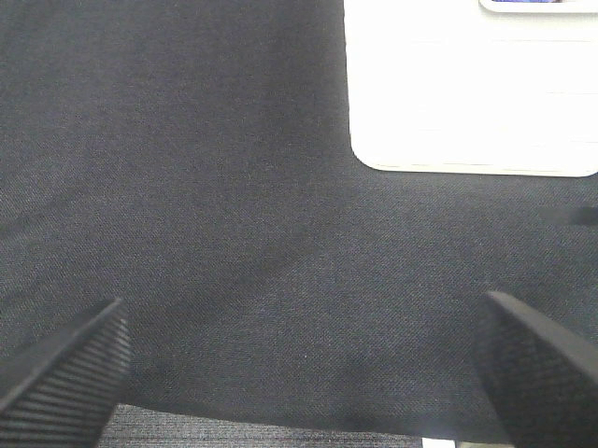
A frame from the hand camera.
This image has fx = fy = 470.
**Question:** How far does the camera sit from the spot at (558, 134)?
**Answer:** 334 millimetres

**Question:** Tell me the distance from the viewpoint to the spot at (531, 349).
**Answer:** 90 millimetres

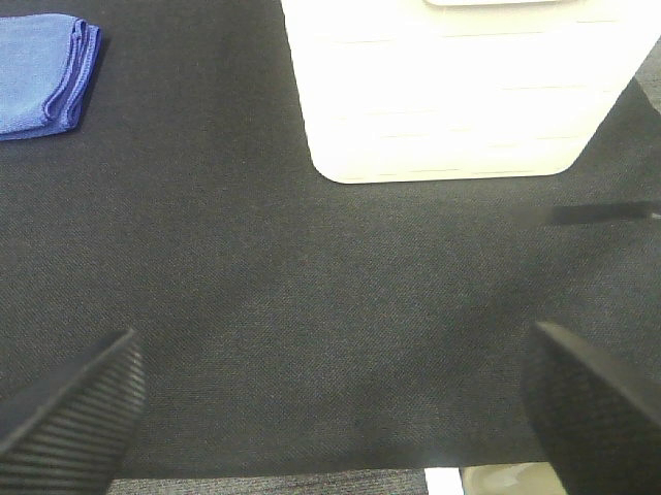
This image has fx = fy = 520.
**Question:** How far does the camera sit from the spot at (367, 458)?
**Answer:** 291 millimetres

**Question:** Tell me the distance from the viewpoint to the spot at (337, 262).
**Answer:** 359 millimetres

